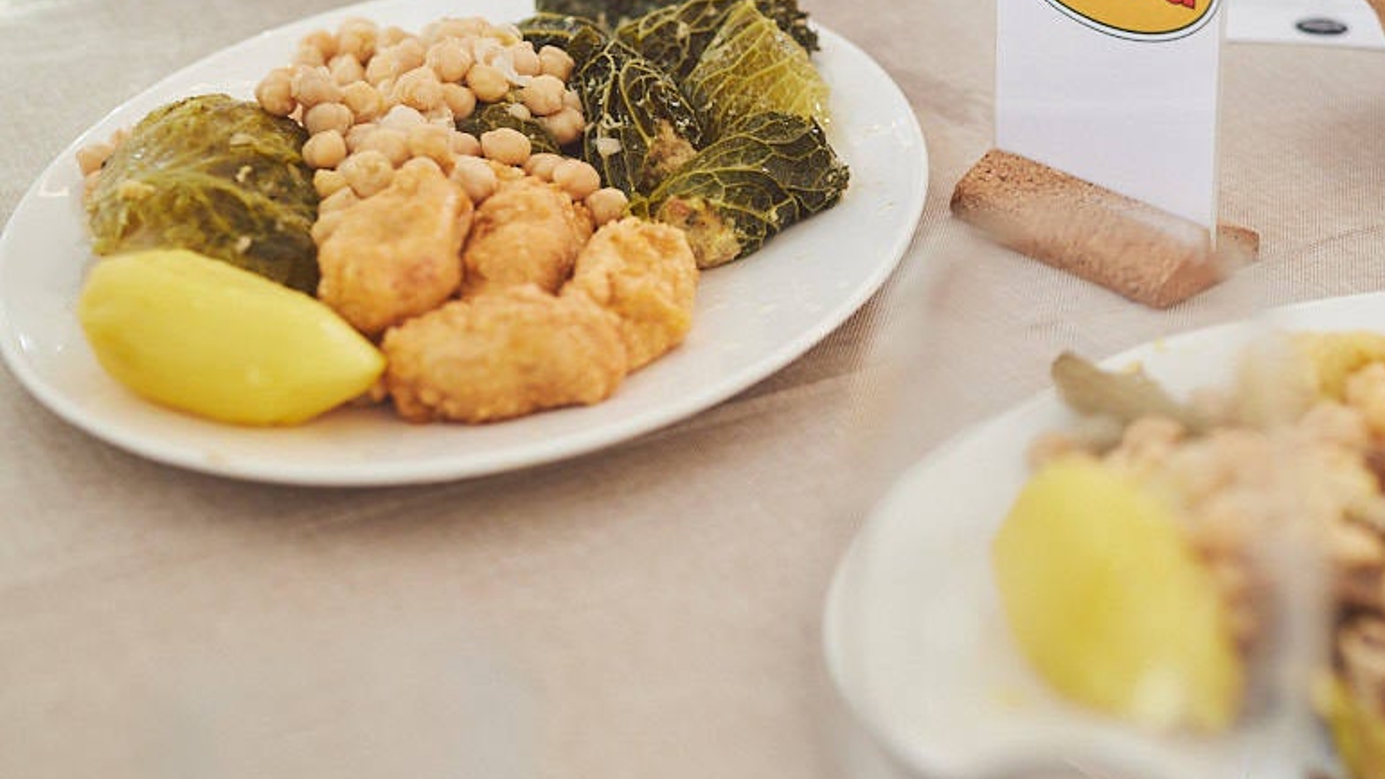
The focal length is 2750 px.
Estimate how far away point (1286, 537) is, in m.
0.594
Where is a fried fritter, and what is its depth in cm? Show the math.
Pixel: (504, 357)
Opposite edges: (385, 371), (623, 342)
Span in the image = √((623 - 385)² + (371 - 342)²) = 240 px
Real span ≈ 6.4 cm
Depth = focal length × real span / span in the image = 2750 × 6.4 / 240 = 73.3 cm
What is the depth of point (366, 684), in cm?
68.4
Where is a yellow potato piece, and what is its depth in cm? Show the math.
Pixel: (222, 339)
Opposite edges: (81, 299), (369, 382)
Span in the image = √((369 - 81)² + (382 - 299)²) = 300 px
Real span ≈ 7.9 cm
Depth = focal length × real span / span in the image = 2750 × 7.9 / 300 = 72.4 cm
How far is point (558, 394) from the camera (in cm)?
73.9
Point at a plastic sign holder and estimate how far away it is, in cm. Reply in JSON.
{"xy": [1108, 35], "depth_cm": 83.4}
